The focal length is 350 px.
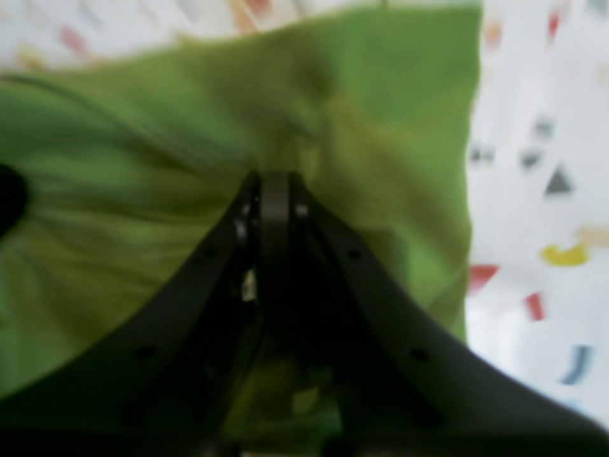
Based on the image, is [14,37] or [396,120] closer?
[396,120]

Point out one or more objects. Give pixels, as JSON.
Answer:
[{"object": "t-shirt", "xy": [127, 158]}]

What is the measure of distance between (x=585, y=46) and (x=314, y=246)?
108 mm

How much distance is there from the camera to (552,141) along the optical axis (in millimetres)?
117

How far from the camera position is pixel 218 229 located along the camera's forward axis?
3.58 inches

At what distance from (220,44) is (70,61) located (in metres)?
0.078

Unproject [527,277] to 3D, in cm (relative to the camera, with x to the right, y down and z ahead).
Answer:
(7.4, 1.6, 12.1)

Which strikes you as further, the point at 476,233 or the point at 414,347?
the point at 476,233

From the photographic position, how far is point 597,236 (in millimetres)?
116

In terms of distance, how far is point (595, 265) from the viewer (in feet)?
0.383

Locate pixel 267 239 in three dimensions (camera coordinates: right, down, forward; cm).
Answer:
(-1.0, 0.3, 9.3)

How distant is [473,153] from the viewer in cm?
11.9

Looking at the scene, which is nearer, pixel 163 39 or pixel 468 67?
pixel 468 67

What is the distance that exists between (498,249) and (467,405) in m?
0.086

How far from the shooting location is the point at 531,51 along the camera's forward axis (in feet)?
0.386

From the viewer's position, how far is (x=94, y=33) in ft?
0.494

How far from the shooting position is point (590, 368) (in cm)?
11.8

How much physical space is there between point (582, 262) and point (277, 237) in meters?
0.099
